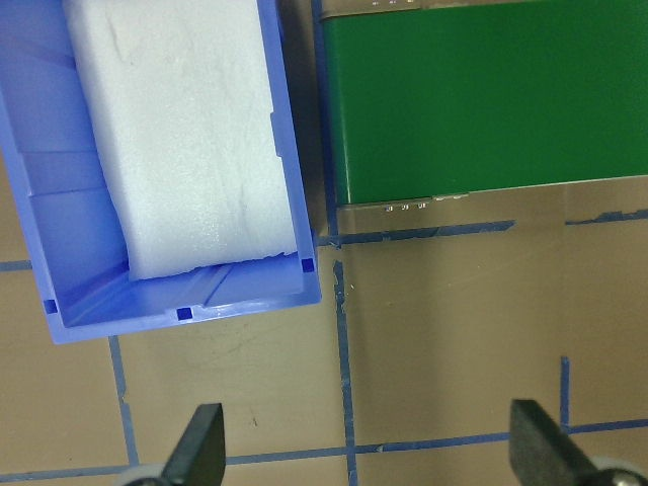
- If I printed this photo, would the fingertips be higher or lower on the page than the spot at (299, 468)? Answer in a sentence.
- The fingertips are higher in the photo.
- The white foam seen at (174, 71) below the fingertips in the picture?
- No.
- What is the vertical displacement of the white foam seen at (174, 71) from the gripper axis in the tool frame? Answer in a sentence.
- The TCP, moving up or down in the tool frame to center on the white foam seen at (174, 71), needs to go 0.18 meters up.
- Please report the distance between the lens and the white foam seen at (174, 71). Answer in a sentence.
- The camera sees the white foam seen at (174, 71) at a depth of 0.42 meters.
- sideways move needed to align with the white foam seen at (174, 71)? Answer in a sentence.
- The side offset from the fingertips to the white foam seen at (174, 71) works out to 0.15 meters to the left.
